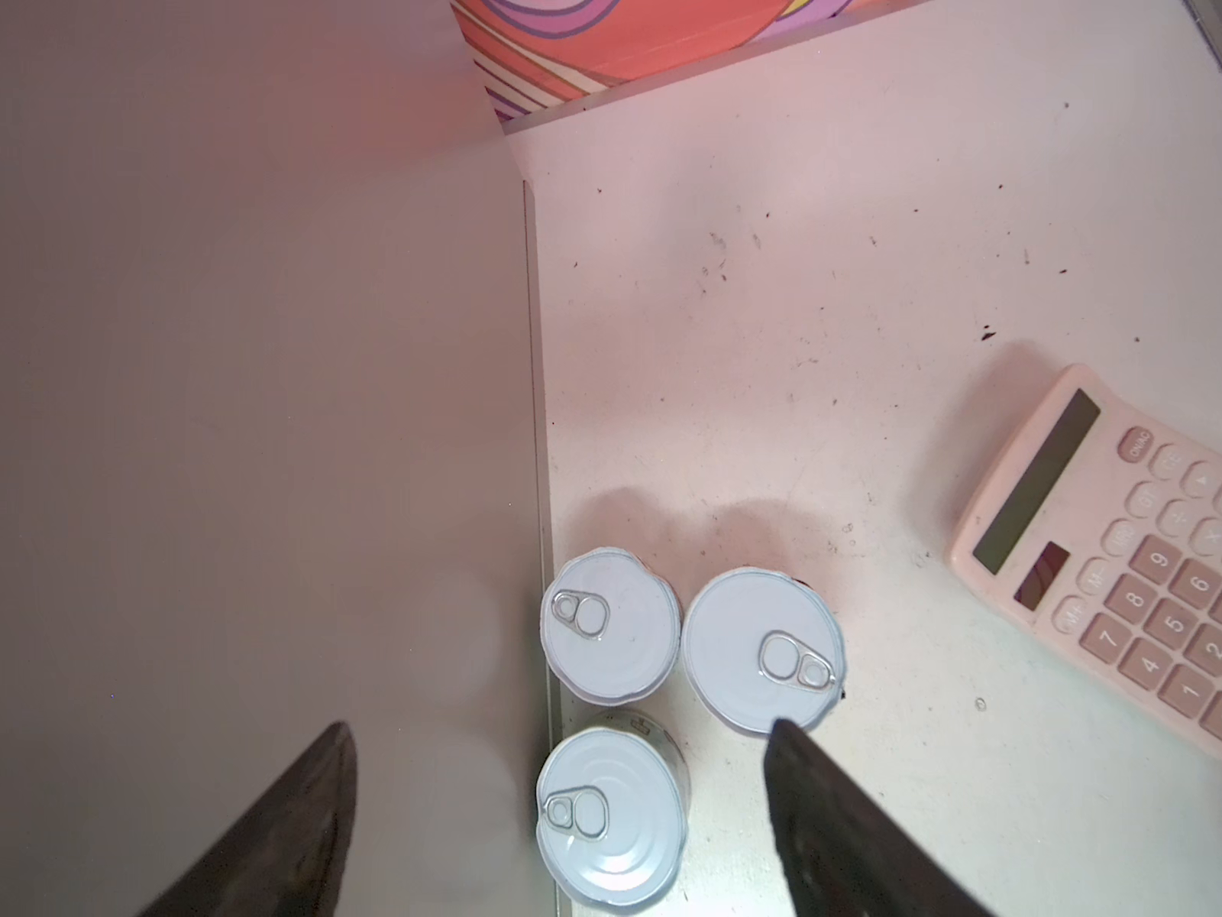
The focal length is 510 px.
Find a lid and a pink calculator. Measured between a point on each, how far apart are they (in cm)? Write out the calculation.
Lid: pixel (761, 632), depth ~ 25.3 cm
Pink calculator: pixel (1139, 549), depth ~ 24.7 cm
Difference across the image ~ 18.4 cm
Depth difference = 25.3 - 24.7 = 0.6 cm
Total distance = sqrt(difference across the image**2 + depth difference**2) = sqrt(18.4**2 + 0.6**2) = 18.4 cm
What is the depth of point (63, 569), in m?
0.084
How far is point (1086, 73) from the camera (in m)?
0.337
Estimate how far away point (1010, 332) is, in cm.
30.9
